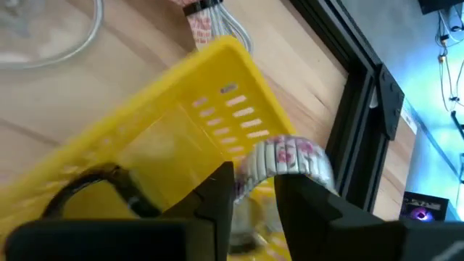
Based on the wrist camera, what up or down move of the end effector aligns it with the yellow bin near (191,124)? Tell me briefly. Jog 8 millimeters up.
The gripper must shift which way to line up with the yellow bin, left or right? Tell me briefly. Easy: left.
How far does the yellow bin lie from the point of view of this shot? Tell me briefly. 147 millimeters.
